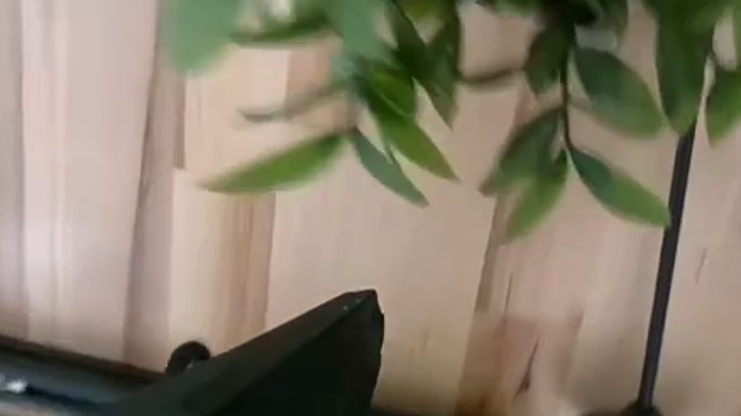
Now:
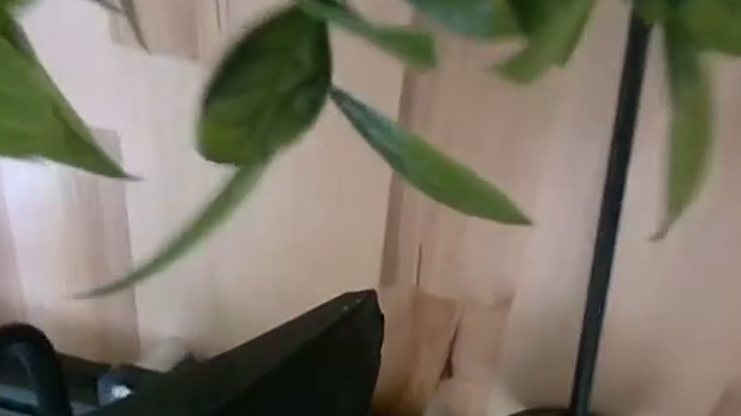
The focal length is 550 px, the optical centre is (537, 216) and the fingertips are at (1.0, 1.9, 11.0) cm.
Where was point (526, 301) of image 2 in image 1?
[592, 324]
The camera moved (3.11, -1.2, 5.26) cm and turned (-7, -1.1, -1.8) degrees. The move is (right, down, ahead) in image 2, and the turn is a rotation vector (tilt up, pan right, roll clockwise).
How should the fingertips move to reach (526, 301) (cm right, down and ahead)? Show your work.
Match in image 1: (592, 324)
Lens distortion: small
Without the rotation = (592, 324) rotated by (7, 1.1, 1.8) degrees = (599, 257)
Disparity in x = 599 − 526 = 73 px
Pixels from centre = 599 − 537 = 62 px
Depth = (focal length × move right − pixels from centre × move ahead) ÷ disparity = (550 × 3.11 − 62 × 5.26) ÷ 73 = (1710.5 − 326.12) ÷ 73 = 1384.38 ÷ 73 = 19.0 cm
Right of the camera = (x − centre x) × depth ÷ focal length = (526 − 537) × 19.0 ÷ 550 = -0.4 cm
Down from the camera = (y − centre y) × depth ÷ focal length = (301 − 216) × 19.0 ÷ 550 = 2.9 cm
Offset = (right, down, depth) − fingertips = (-0.4, 2.9, 19.0) − (1.0, 1.9, 11.0) = (-1.4, 1.0, 8.0) cm
Is that point where the fingertips would close? no
